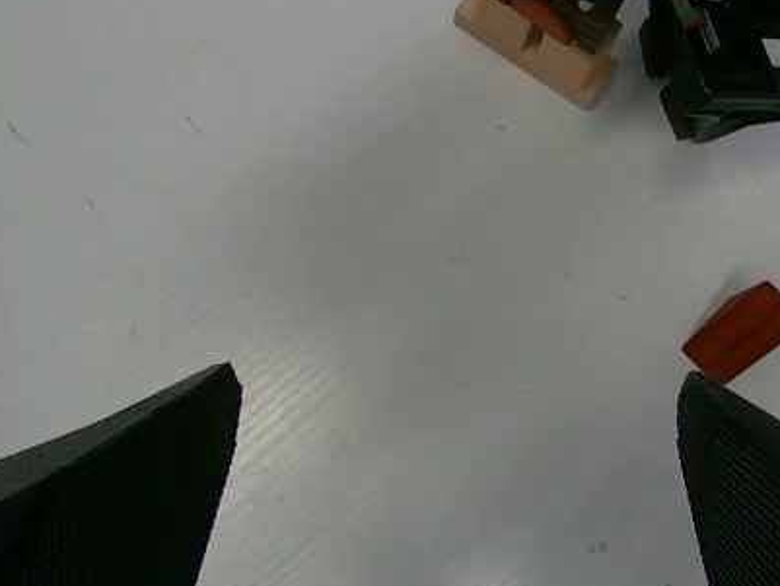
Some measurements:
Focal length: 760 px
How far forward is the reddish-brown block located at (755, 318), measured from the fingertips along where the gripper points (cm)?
Roughly 15.1 cm ahead of the tips.
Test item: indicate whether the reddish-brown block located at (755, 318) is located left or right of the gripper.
Hmm, right.
